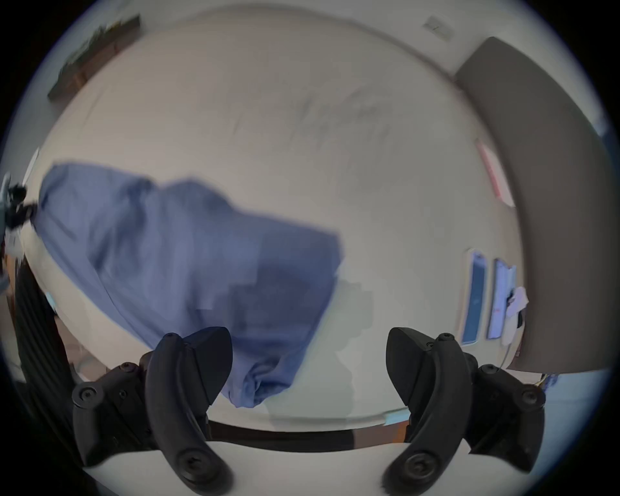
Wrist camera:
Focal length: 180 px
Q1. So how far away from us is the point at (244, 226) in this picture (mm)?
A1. 169 mm.

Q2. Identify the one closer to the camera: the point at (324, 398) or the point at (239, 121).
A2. The point at (324, 398).

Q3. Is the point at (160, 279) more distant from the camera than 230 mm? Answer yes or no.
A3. No.

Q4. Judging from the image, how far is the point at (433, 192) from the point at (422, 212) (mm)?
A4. 55 mm.

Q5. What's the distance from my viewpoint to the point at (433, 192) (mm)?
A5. 235 mm.

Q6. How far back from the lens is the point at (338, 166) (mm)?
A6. 204 mm.

